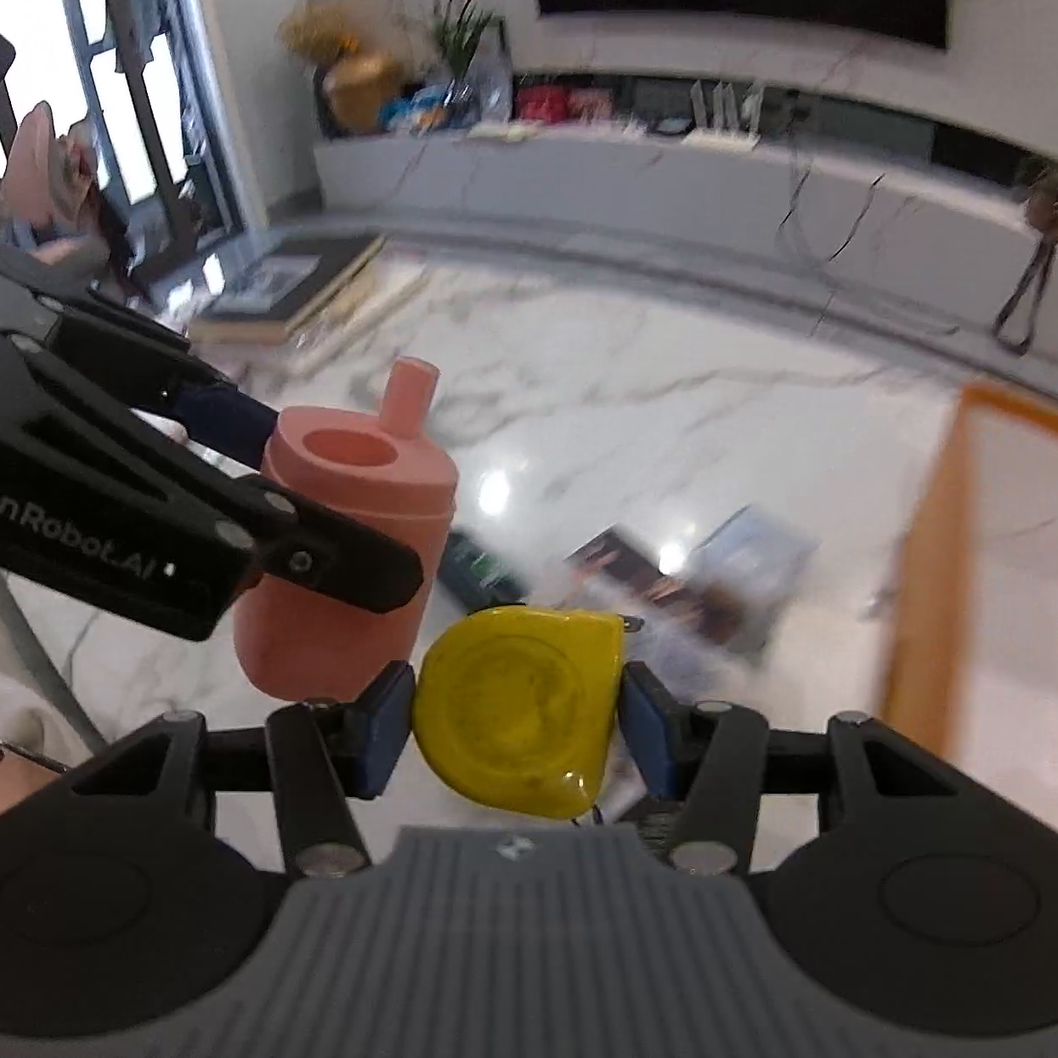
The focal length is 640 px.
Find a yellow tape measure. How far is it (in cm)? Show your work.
Position in the image: (521, 723)
Endpoints: (502, 810), (528, 606)
Size in pixels = sqrt((528 - 502)**2 + (810 - 606)**2) = 206 px
Real size ~ 4.5 cm
Depth = focal length * real size / size in pixels = 640 * 4.5 / 206 = 14.0 cm
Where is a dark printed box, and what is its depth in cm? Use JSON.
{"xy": [664, 587], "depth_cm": 31.4}
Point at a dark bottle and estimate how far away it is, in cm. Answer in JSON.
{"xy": [483, 570], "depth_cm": 32.2}
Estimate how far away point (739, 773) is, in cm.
7.5
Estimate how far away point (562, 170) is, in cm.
166.8
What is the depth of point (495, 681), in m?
0.136
